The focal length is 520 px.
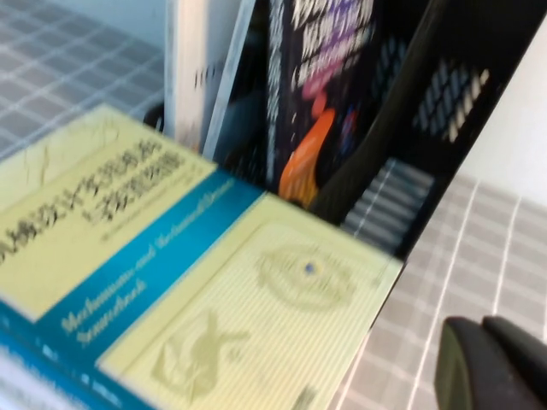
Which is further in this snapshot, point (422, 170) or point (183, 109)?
point (422, 170)

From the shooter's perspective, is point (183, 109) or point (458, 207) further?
point (458, 207)

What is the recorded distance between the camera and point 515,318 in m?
0.493

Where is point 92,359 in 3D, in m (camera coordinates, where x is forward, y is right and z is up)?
(0.277, -0.095, -0.076)

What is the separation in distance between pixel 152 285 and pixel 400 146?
1.302 ft

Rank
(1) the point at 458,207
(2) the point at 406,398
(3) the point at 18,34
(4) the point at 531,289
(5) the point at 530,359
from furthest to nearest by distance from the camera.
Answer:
(3) the point at 18,34, (1) the point at 458,207, (4) the point at 531,289, (2) the point at 406,398, (5) the point at 530,359

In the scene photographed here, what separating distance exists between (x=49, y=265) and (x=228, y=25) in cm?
24.2

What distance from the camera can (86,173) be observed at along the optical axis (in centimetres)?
37.1

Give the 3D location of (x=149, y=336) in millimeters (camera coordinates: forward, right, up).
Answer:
(292, -69, -67)

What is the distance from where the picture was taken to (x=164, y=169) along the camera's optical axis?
0.389 meters

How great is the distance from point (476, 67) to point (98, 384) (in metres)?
0.458

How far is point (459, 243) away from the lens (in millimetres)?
551

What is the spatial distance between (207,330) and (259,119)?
0.261m

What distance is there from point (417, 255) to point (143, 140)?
11.56 inches

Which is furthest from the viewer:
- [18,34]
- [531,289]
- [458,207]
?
[18,34]

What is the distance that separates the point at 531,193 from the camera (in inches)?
24.36

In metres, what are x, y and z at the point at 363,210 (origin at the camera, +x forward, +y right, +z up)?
(0.558, 0.099, 0.006)

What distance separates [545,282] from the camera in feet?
1.754

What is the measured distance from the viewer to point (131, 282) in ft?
1.031

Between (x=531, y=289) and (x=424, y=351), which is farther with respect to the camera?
(x=531, y=289)

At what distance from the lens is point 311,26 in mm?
384

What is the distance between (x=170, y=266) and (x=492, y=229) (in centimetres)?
39.6

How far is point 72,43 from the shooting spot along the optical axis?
2.171 ft
